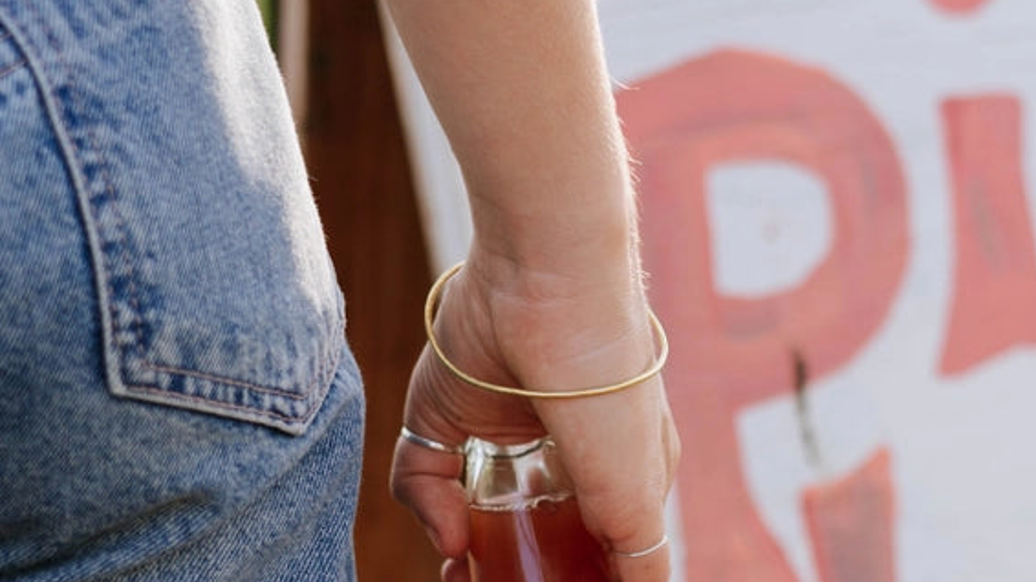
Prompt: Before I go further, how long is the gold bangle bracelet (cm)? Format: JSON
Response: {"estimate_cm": 6.5}

